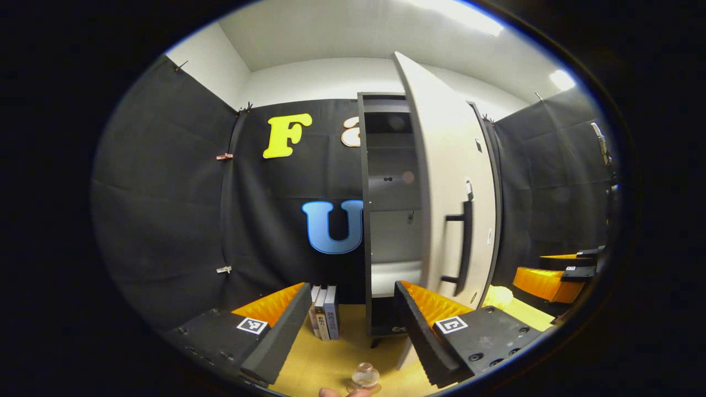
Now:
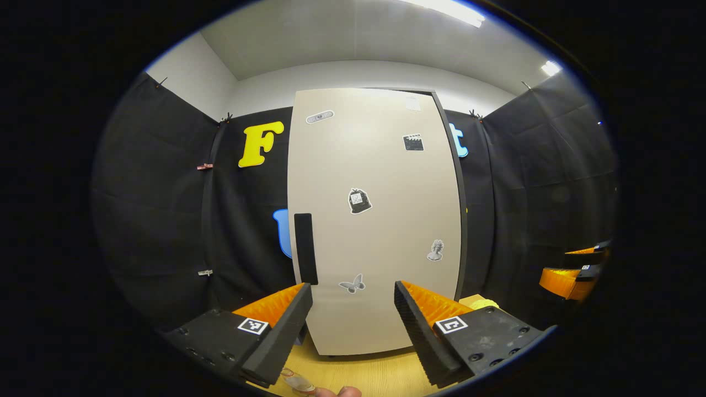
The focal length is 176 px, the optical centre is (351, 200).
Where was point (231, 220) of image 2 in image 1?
[255, 213]
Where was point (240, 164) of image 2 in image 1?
[265, 155]
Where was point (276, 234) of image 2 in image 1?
[305, 227]
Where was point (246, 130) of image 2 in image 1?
[270, 120]
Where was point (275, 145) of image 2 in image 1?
[304, 137]
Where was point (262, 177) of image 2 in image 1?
[288, 168]
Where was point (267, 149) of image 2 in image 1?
[295, 140]
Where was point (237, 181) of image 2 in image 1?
[261, 173]
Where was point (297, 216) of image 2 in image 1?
moved
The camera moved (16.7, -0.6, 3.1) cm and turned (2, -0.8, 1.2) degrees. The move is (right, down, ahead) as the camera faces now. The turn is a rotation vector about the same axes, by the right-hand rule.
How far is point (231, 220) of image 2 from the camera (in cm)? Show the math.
Match in image 1: (255, 213)
Lens distortion: too large to triangulate
Depth ~ 82.4 cm
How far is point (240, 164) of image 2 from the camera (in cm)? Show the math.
Match in image 1: (265, 155)
Lens distortion: too large to triangulate
Depth ~ 86.8 cm
